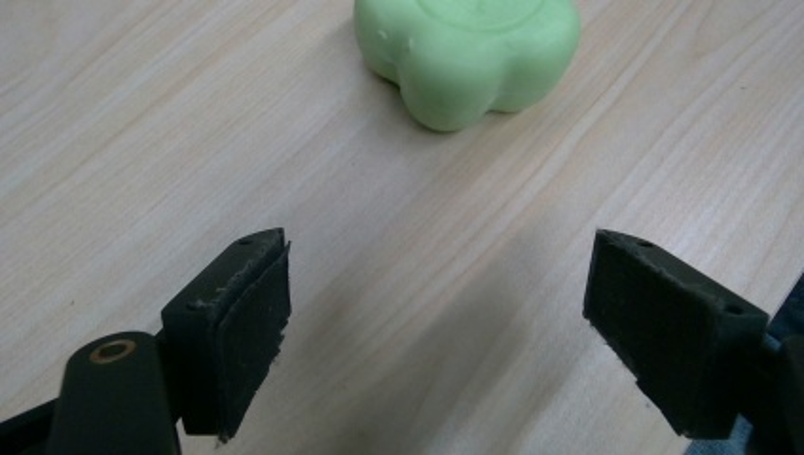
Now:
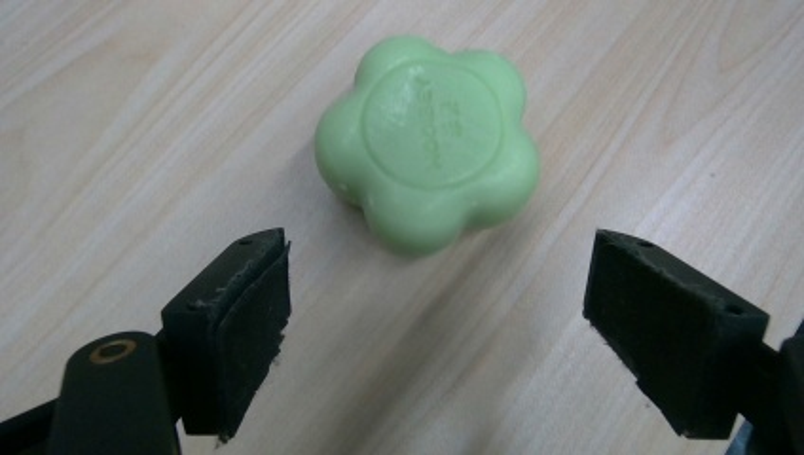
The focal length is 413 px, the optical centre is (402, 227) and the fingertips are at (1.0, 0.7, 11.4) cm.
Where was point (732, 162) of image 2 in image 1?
[763, 78]
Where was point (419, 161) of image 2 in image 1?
[464, 5]
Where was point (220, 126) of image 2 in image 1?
[255, 3]
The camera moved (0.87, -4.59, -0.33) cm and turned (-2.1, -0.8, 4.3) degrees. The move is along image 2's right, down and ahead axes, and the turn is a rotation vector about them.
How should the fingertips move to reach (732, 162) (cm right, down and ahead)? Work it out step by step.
Match in image 1: (763, 78)
Lens distortion: small
Without the rotation = (763, 78) rotated by (2.1, 0.8, -4.3) degrees = (766, 31)
Parallax in y = 31 - 162 = -131 px
Pixels from centre = 31 - 227 = -196 px
Depth = (focal length * move down - pixels from centre * move ahead) / parallax = (413 * (-4.59) - (-196) * (-0.33)) / (-131) = (-1895.67 - 64.68) / (-131) = -1960.35 / (-131) = 15.0 cm
Right of the camera: about 12.2 cm
Down from the camera: about -2.4 cm
From the fingertips = (right, down, depth) - fingertips = (12.2, -2.4, 15.0) - (1.0, 0.7, 11.4) = (11.2, -3.1, 3.6) cm
Between the fingers? no
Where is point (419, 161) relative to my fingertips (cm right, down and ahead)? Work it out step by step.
Match in image 1: (464, 5)
Lens distortion: small
Without the rotation = (464, 5) rotated by (2.1, 0.8, -4.3) degrees = (453, -20)
Parallax in y = -20 - 161 = -181 px
Pixels from centre = -20 - 227 = -247 px
Depth = (focal length * move down - pixels from centre * move ahead) / parallax = (413 * (-4.59) - (-247) * (-0.33)) / (-181) = (-1895.67 - 81.51) / (-181) = -1977.18 / (-181) = 10.9 cm
Right of the camera = (x - centre x) * depth / focal length = (419 - 402) * 10.9 / 413 = 0.4 cm
Down from the camera = (y - centre y) * depth / focal length = (161 - 227) * 10.9 / 413 = -1.7 cm
From the fingertips = (right, down, depth) - fingertips = (0.4, -1.7, 10.9) - (1.0, 0.7, 11.4) = (-0.6, -2.4, -0.5) cm
Between the fingers? no
